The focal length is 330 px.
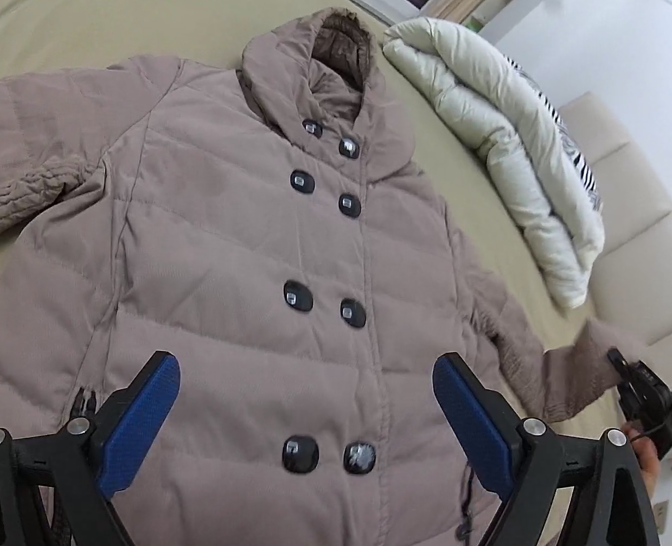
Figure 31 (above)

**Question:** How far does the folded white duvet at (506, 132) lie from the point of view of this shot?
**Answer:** 75.6 cm

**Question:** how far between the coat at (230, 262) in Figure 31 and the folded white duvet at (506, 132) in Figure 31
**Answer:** 82.8 cm

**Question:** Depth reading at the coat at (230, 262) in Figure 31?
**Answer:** 24.0 cm

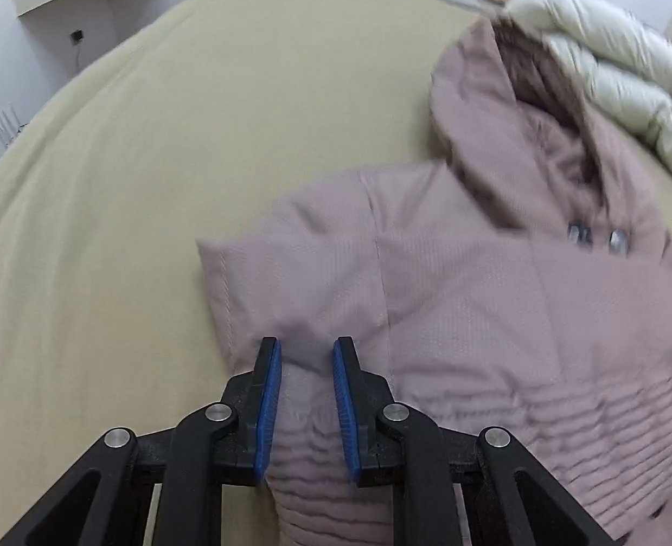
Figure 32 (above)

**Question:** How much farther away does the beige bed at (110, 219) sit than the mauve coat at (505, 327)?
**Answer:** 4.9 cm

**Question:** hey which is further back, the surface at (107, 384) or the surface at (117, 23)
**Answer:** the surface at (117, 23)

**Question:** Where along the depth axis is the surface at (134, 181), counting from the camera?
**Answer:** 19.2 cm

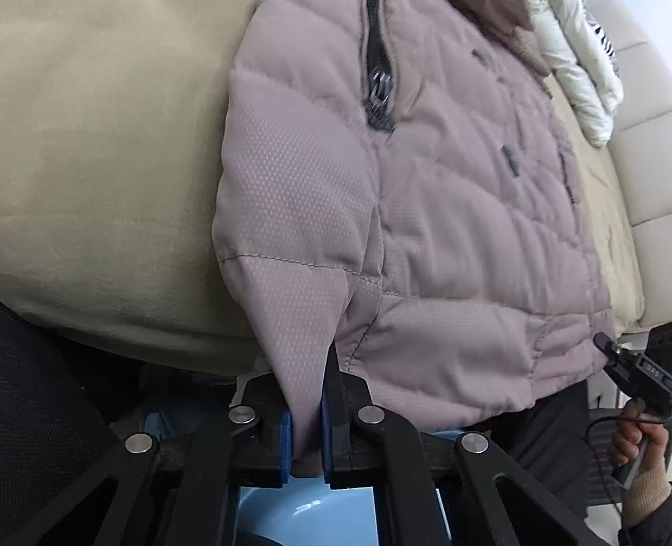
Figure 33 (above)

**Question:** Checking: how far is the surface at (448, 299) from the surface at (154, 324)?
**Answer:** 15.0 cm

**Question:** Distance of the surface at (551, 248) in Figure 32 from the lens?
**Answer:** 14.7 cm

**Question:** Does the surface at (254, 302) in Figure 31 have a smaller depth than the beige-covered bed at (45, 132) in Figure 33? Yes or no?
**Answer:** no

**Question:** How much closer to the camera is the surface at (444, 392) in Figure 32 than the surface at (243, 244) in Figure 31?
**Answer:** 14.5 cm

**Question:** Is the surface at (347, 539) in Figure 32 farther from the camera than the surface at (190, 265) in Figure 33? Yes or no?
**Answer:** no

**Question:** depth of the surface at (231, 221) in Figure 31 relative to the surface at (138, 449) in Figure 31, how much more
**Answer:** 18.8 cm

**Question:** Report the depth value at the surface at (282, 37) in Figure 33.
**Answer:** 14.7 cm

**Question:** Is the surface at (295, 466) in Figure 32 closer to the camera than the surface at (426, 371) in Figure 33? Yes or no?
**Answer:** yes

